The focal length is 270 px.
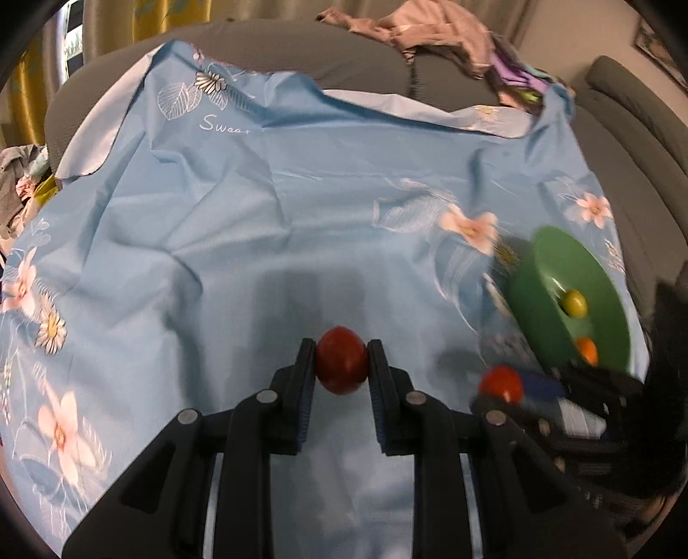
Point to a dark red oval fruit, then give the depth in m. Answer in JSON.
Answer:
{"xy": [341, 360], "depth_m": 0.105}

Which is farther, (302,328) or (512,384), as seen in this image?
(302,328)

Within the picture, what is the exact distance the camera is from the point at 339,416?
173 millimetres

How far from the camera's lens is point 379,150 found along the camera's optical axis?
15.04 inches

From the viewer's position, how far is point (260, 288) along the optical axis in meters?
0.217

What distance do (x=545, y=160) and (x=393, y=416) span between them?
77.9 cm

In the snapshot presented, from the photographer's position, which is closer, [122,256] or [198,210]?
[122,256]

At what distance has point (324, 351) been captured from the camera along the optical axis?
108 mm

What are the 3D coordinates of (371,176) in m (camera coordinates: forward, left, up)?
(0.334, -0.036, 0.141)

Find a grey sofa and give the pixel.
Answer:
(344, 51)

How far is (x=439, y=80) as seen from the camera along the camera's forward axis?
16.84 inches

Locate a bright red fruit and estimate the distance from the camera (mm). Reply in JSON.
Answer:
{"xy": [501, 382], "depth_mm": 130}

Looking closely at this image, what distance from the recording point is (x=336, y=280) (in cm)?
23.7

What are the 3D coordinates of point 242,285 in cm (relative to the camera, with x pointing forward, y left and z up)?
(21.5, 8.8, -0.4)

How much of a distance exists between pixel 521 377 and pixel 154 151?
0.469m

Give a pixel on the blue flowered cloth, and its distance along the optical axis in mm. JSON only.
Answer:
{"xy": [267, 224], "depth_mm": 220}

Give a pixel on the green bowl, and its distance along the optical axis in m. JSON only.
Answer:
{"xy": [554, 283], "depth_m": 0.283}

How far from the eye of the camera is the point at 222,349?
18.2 centimetres

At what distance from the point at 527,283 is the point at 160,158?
464 millimetres

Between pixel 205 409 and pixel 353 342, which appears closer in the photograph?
pixel 353 342

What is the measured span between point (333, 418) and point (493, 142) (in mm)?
612

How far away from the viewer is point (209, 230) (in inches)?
8.20
